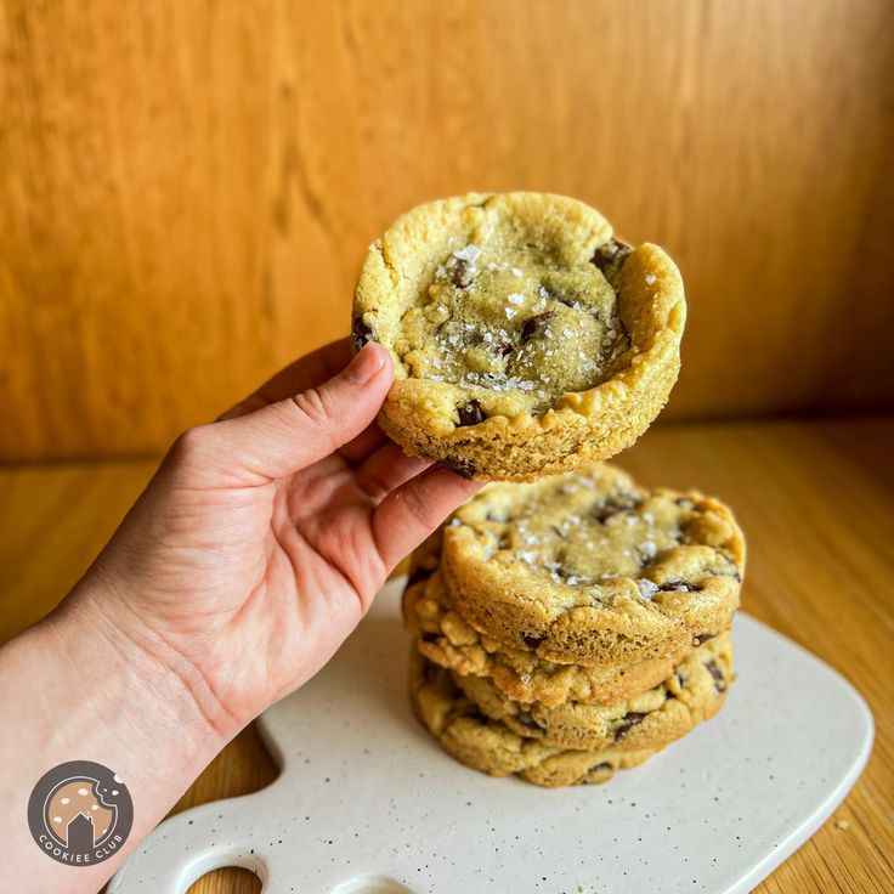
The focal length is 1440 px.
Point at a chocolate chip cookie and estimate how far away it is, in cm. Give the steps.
Location: (519, 333)
Endpoints: (354, 301), (677, 365)
Size in pixels = √((677 − 354)² + (365 − 301)²) = 329 px
Real size ≈ 9.1 cm
Distance = focal length × real size / size in pixels = 1440 × 9.1 / 329 = 39.8 cm
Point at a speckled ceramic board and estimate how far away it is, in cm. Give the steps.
Location: (516, 826)
Endpoints: (128, 863), (863, 765)
Size in pixels = √((863 − 128)² + (863 − 765)²) = 742 px
Real size ≈ 21.9 cm
Distance = focal length × real size / size in pixels = 1440 × 21.9 / 742 = 42.5 cm
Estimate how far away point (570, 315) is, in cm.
39.8
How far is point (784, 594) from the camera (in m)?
0.533
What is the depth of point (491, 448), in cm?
37.7
